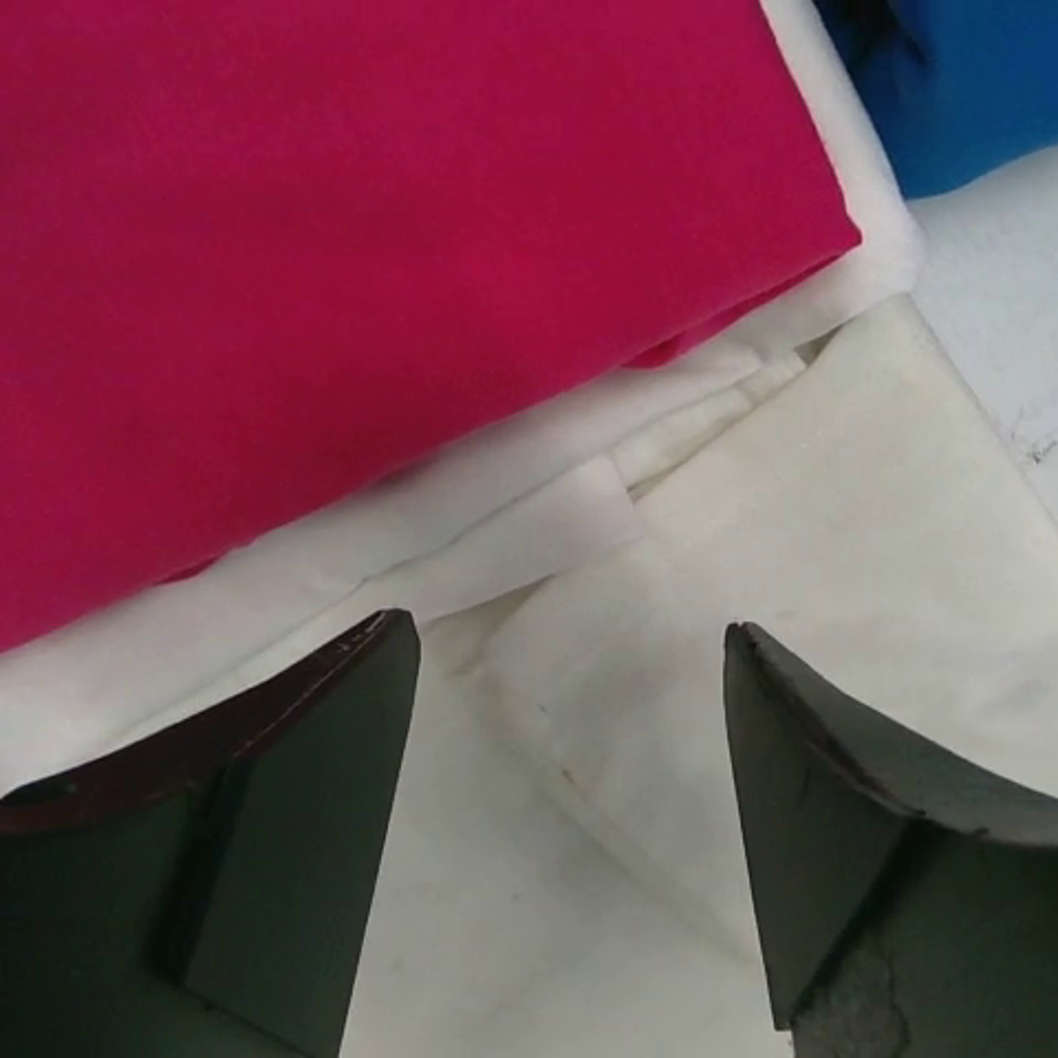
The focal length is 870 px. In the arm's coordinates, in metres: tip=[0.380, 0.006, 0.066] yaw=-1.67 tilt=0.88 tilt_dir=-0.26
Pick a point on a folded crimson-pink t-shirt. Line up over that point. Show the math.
Folded crimson-pink t-shirt: at (294, 289)
Going straight down, the gripper lands at: (534, 609)
Gap right in the image: about -0.045 m
Gap up in the image: about 0.057 m
Image right, in the arm's axes = (cos(yaw), sin(yaw)) = (cos(-1.67), sin(-1.67)) = (-0.099, -0.995)
Image up, in the arm's axes = (-sin(yaw), cos(yaw)) = (0.995, -0.099)
Move = gap right * image right + gap up * image up = -0.045 * (-0.099, -0.995) + 0.057 * (0.995, -0.099) = (0.061, 0.039) m
Target = tip + move = (0.380, 0.006) + (0.061, 0.039) = (0.441, 0.045) m
Length of the move = sqrt(0.061^2 + 0.039^2) = 0.072 m
Already lined up (within 0.02 m)? 0.072 >= 0.02, so no
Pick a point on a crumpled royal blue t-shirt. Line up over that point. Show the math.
Crumpled royal blue t-shirt: at (1041, 76)
Going straight down, the gripper lands at: (534, 609)
Gap right in the image: about 0.086 m
Gap up in the image: about 0.103 m
Image right, in the arm's axes = (cos(yaw), sin(yaw)) = (cos(-1.67), sin(-1.67)) = (-0.099, -0.995)
Image up, in the arm's axes = (-sin(yaw), cos(yaw)) = (0.995, -0.099)
Move = gap right * image right + gap up * image up = 0.086 * (-0.099, -0.995) + 0.103 * (0.995, -0.099) = (0.094, -0.096) m
Target = tip + move = (0.380, 0.006) + (0.094, -0.096) = (0.474, -0.090) m
Length of the move = sqrt(0.094^2 + (-0.096)^2) = 0.134 m
Already lined up (within 0.02 m)? 0.134 >= 0.02, so no
